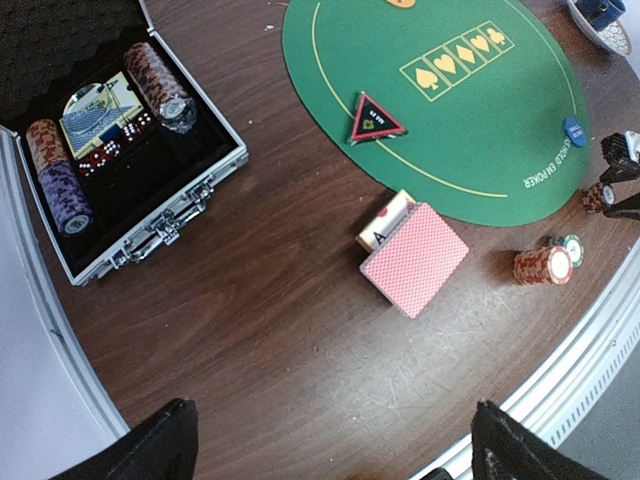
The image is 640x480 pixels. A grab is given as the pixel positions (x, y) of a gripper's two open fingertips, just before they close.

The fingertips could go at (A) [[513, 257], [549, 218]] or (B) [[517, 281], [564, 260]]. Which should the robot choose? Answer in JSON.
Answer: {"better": "B", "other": "slips"}

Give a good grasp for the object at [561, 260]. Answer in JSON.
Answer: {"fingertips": [[537, 239], [544, 295]]}

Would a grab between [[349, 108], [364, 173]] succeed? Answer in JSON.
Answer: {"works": false, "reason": "slips"}

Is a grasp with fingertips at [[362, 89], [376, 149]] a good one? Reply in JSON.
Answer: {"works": true}

